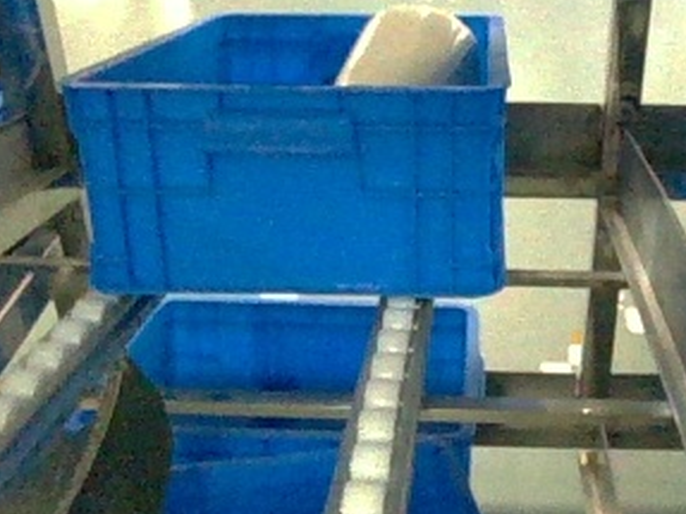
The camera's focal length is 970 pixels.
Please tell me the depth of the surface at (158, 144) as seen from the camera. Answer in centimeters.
72.0

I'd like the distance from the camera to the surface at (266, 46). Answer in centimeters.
110.1

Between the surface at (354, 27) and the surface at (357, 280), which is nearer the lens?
surface at (357, 280)

